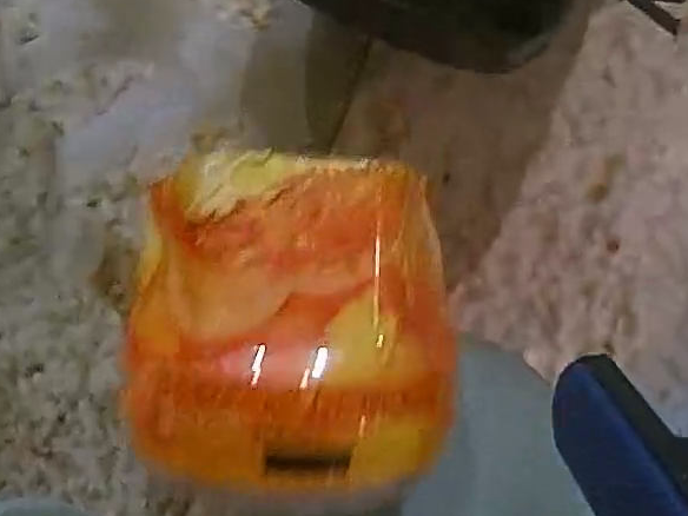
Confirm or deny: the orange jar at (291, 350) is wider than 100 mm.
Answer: No
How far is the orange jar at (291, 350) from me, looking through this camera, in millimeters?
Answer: 100 mm
